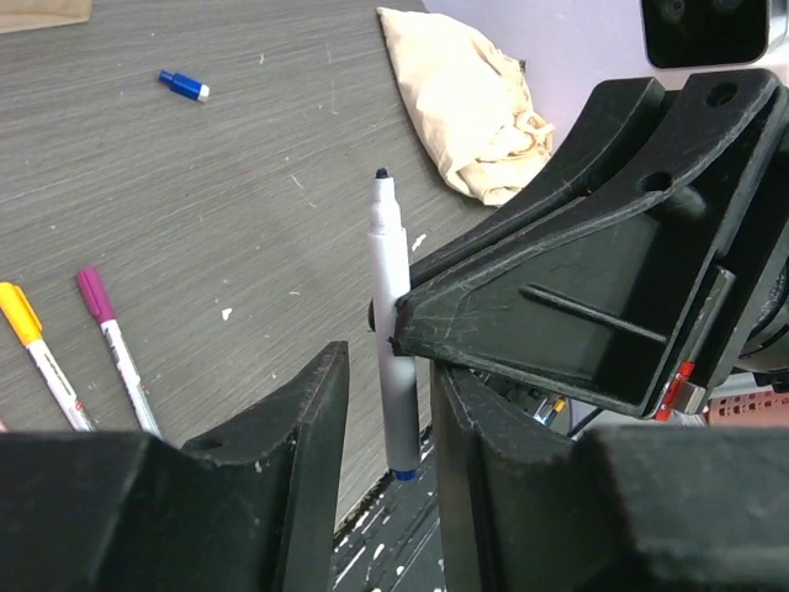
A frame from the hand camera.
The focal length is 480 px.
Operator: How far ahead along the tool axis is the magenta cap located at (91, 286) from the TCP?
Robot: Roughly 12.9cm.
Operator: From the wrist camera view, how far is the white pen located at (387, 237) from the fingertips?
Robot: 5.1cm.
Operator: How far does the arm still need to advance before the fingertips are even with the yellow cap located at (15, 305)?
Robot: 10.1cm.
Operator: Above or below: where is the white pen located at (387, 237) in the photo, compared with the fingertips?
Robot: Above.
